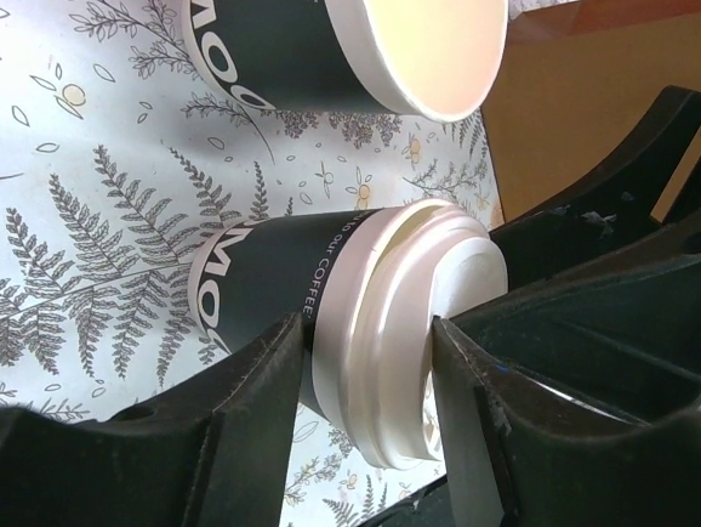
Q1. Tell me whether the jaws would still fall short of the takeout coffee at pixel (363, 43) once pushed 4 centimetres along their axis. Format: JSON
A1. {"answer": true}

